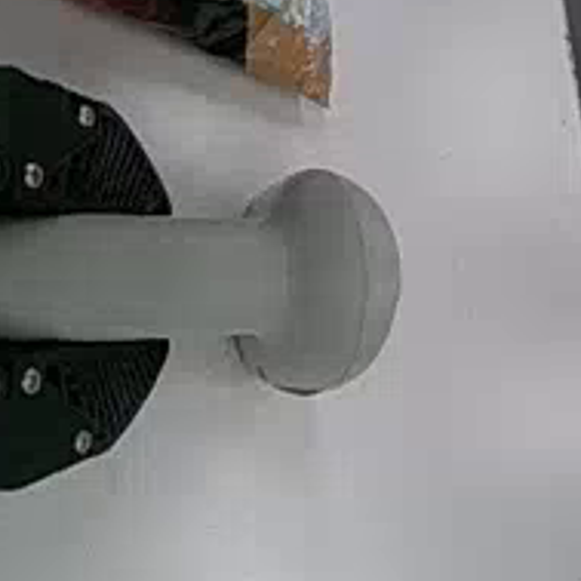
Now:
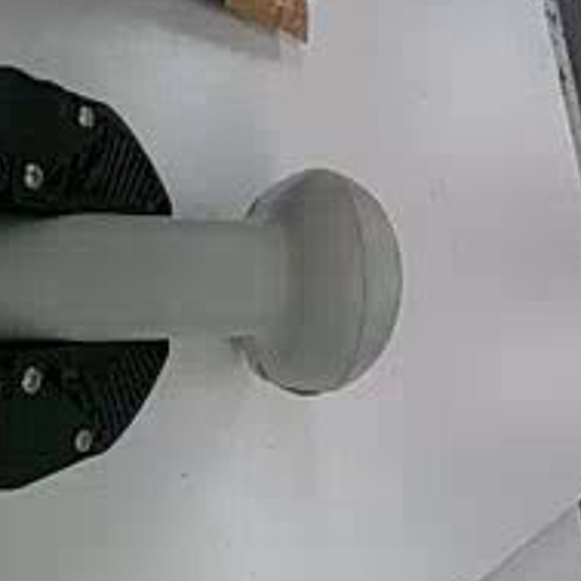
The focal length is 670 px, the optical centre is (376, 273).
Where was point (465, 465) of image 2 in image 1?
[466, 556]
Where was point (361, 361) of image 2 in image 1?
moved
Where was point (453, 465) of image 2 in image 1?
[454, 557]
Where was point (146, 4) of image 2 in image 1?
[161, 66]
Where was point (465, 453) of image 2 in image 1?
[467, 542]
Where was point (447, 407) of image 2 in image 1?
[451, 493]
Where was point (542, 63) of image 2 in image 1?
[564, 122]
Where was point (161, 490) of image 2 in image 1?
out of view
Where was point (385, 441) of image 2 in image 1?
[385, 534]
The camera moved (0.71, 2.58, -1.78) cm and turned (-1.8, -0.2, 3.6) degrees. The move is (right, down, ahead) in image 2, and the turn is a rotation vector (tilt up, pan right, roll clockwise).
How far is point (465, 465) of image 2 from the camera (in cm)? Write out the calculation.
In image 1: (466, 556)
Lens distortion: small
With the camera's turn undone = (466, 556) rotated by (1.8, 0.2, -3.6) degrees = (484, 525)
Shift in y = 525 - 465 = 60 px
Pixels from centre = 525 - 273 = 252 px
Depth = (focal length * move down - pixels from centre * move ahead) / shift = (670 * 2.58 - 252 * (-1.78)) / 60 = (1728.6 - (-448.56)) / 60 = 2177.16 / 60 = 36.3 cm
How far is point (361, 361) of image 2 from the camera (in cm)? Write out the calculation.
In image 1: it moved, so can't triangulate
Depth: about 22.3 cm
